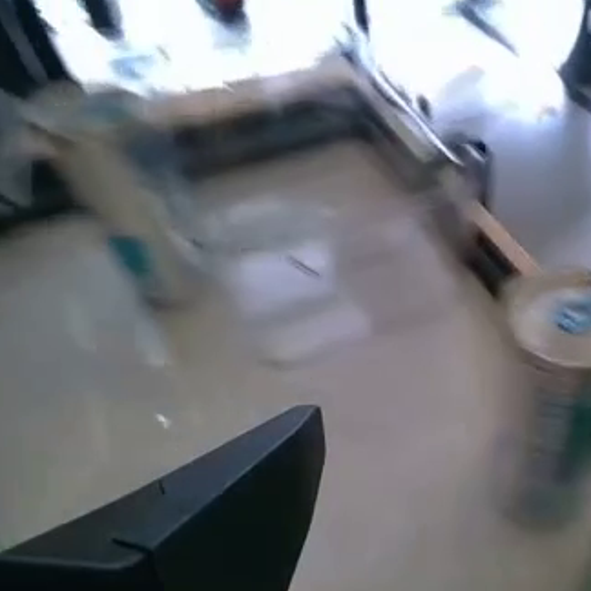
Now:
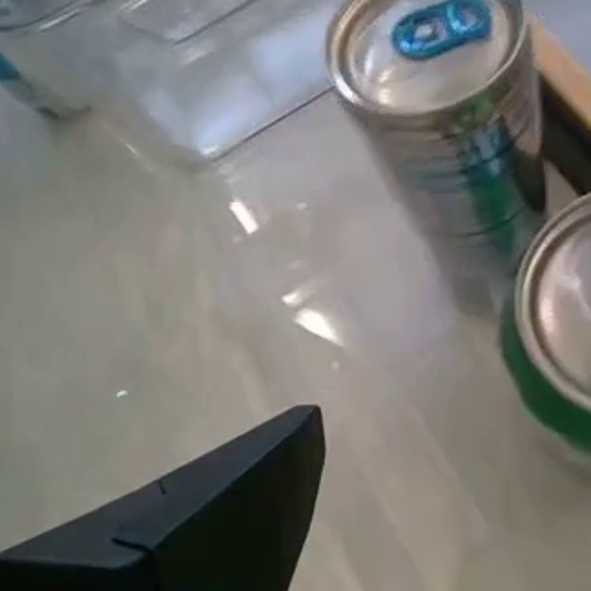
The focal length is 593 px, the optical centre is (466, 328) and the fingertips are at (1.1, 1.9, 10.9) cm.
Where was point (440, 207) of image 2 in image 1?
[540, 426]
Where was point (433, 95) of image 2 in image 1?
[568, 355]
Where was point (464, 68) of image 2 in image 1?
out of view
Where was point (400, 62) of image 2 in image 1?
[554, 327]
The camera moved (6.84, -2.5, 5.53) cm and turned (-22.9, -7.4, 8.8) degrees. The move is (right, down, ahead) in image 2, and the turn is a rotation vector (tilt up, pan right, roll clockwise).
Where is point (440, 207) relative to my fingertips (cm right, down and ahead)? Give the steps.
In image 1: (540, 426)
Lens distortion: small
Corrected for the turn = (540, 426) rotated by (22.9, 7.4, -8.8) degrees = (618, 166)
Shift in x = 618 - 440 = 178 px
Pixels from centre = 618 - 466 = 152 px
Depth = (focal length * move right - pixels from centre * move ahead) / shift = (593 * 6.84 - 152 * 5.53) / 178 = (4056.12 - 840.56) / 178 = 3215.56 / 178 = 18.1 cm
Right of the camera = (x - centre x) * depth / focal length = (440 - 466) * 18.1 / 593 = -0.8 cm
Down from the camera = (y - centre y) * depth / focal length = (207 - 328) * 18.1 / 593 = -3.7 cm
From the fingertips = (right, down, depth) - fingertips = (-0.8, -3.7, 18.1) - (1.1, 1.9, 10.9) = (-1.9, -5.6, 7.2) cm
Would the fingertips close on that exact spot? no
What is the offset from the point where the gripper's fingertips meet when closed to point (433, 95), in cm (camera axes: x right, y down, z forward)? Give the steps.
In image 1: (568, 355)
Lens distortion: small
Corrected for the turn = (568, 355) rotated by (22.9, 7.4, -8.8) degrees = (644, 81)
Shift in x = 644 - 433 = 211 px
Pixels from centre = 644 - 466 = 178 px
Depth = (focal length * move right - pixels from centre * move ahead) / shift = (593 * 6.84 - 178 * 5.53) / 211 = (4056.12 - 984.34) / 211 = 3071.78 / 211 = 14.6 cm
Right of the camera = (x - centre x) * depth / focal length = (433 - 466) * 14.6 / 593 = -0.8 cm
Down from the camera = (y - centre y) * depth / focal length = (95 - 328) * 14.6 / 593 = -5.7 cm
From the fingertips = (right, down, depth) - fingertips = (-0.8, -5.7, 14.6) - (1.1, 1.9, 10.9) = (-1.9, -7.6, 3.7) cm
Would the fingertips close on that exact spot? no
